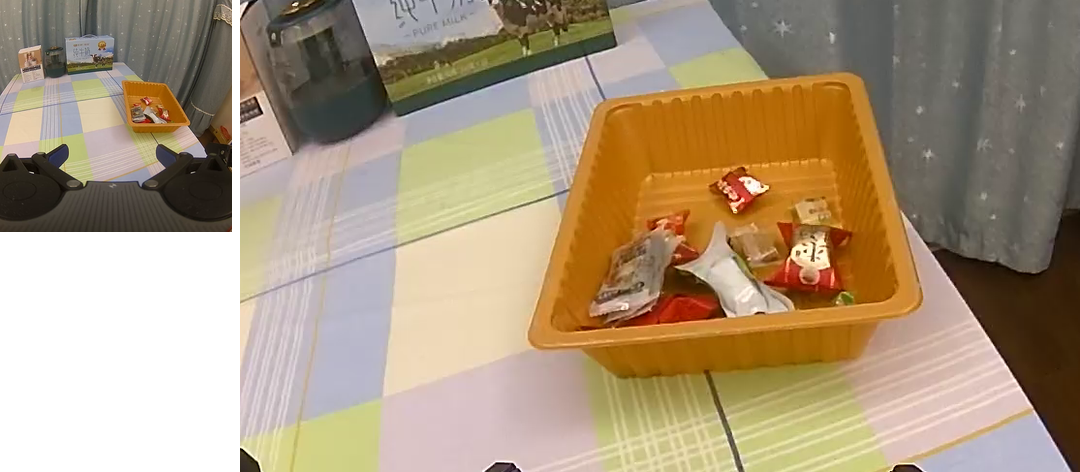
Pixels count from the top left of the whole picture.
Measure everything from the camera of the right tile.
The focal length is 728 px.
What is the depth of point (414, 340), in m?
0.50
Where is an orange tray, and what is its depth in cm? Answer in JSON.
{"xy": [609, 157], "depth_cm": 54.6}
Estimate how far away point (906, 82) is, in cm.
126.4
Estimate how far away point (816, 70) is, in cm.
110.2
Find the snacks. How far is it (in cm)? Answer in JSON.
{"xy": [726, 261], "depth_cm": 46.8}
